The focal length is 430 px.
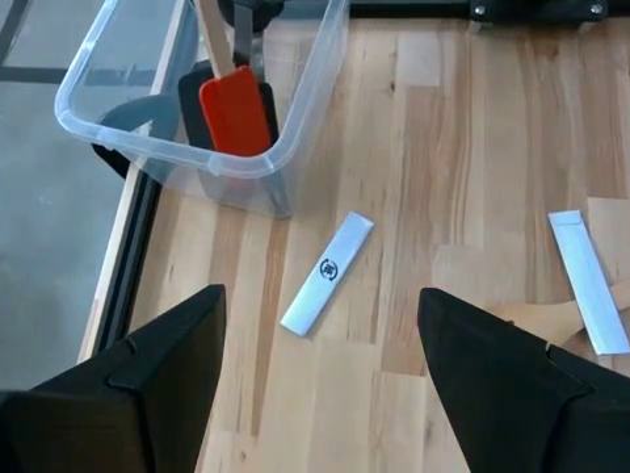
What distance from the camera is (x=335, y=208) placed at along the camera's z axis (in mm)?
415

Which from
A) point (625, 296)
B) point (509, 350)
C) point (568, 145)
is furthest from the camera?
point (568, 145)

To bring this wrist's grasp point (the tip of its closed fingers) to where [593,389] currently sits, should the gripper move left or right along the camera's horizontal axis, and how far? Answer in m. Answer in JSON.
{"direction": "right", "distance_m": 0.036}

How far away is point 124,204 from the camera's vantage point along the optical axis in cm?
42.7

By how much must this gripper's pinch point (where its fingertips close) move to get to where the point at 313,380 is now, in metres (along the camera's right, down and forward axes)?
(-0.005, 0.104, 0.256)

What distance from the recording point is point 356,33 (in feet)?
1.566

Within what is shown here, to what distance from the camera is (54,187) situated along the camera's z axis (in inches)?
55.95

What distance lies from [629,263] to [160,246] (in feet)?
1.387

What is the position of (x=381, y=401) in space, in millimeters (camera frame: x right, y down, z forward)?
(55, 137, 357)

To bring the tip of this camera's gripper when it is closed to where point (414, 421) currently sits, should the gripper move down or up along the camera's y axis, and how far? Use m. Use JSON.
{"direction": "down", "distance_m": 0.130}

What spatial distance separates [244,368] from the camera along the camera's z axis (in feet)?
1.225

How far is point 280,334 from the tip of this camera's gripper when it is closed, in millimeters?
281

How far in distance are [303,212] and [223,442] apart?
8.59 inches

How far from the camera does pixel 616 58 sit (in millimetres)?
438

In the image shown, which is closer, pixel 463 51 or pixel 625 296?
pixel 625 296

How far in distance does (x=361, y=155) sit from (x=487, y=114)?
130mm

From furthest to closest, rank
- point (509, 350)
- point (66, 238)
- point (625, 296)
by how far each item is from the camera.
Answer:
point (66, 238) → point (625, 296) → point (509, 350)

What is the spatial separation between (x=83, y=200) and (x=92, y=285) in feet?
1.012

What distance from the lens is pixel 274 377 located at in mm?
369

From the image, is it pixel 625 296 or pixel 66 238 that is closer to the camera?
pixel 625 296

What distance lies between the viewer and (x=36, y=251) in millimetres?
1348

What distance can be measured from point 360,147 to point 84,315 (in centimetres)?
117.4

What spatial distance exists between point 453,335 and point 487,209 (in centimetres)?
34.0

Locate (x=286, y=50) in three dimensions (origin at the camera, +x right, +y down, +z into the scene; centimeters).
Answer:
(-3.2, -20.9, 47.8)

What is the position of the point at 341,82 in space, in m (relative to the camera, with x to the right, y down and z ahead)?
(0.028, -0.165, 0.459)

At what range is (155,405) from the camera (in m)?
0.062

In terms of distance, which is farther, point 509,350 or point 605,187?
point 605,187
